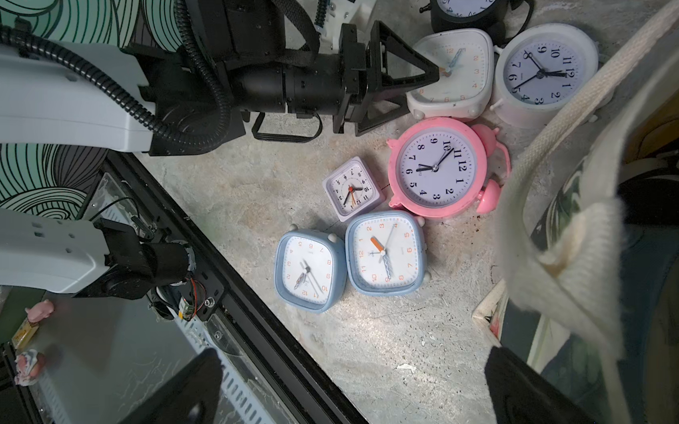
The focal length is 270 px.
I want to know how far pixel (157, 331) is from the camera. 47.9 centimetres
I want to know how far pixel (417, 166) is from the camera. 31.8 centimetres
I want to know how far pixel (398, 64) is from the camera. 27.7 centimetres
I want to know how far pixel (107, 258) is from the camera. 34.2 centimetres
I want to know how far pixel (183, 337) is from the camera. 45.6 centimetres
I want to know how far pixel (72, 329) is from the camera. 56.5 centimetres
